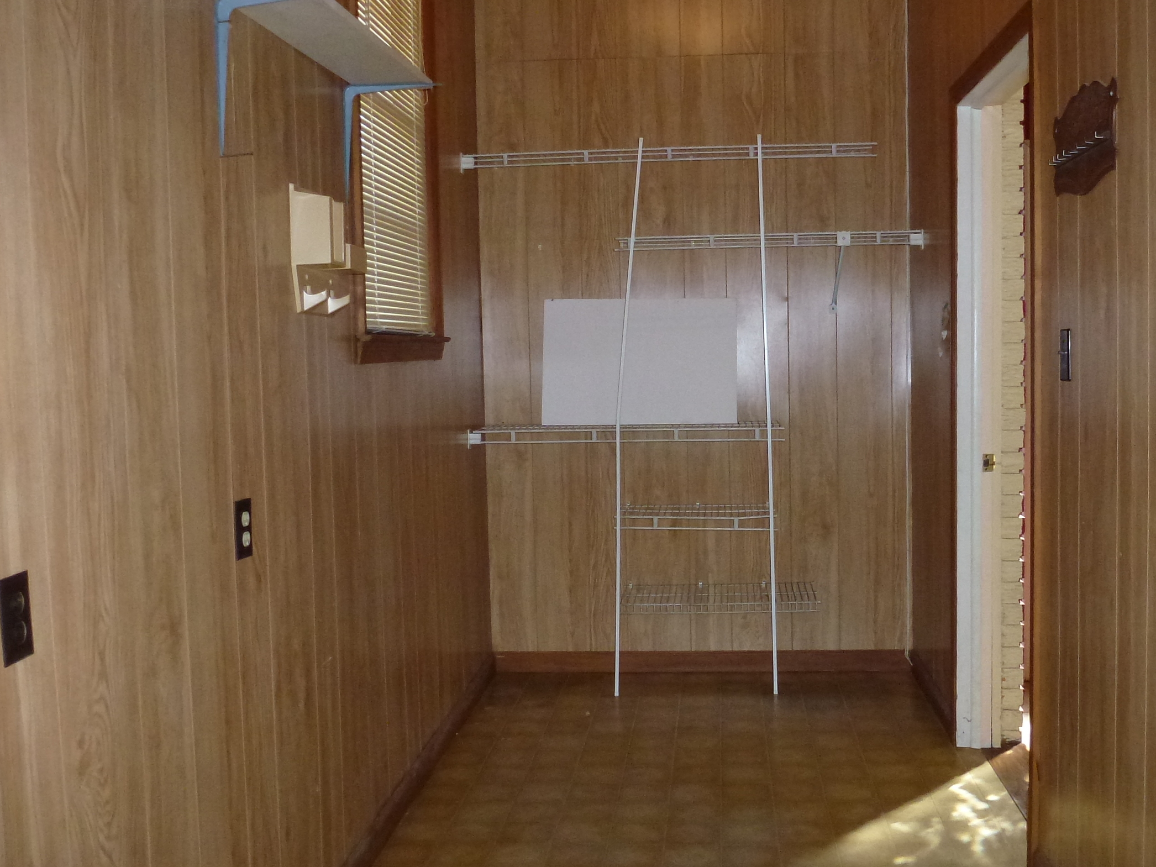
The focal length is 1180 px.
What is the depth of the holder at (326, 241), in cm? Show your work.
Endpoints: (325, 195), (329, 314)
True size ~ 27.4 cm
Apparent size = sqrt((329 - 325)**2 + (314 - 195)**2) = 119 px
Distance from the camera = focal length * true size / apparent size = 1180 * 27.4 / 119 = 271.7 cm
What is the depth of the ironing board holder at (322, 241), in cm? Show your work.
Endpoints: (324, 194), (328, 314)
True size ~ 27.6 cm
Apparent size = sqrt((328 - 324)**2 + (314 - 194)**2) = 120 px
Distance from the camera = focal length * true size / apparent size = 1180 * 27.6 / 120 = 271.4 cm
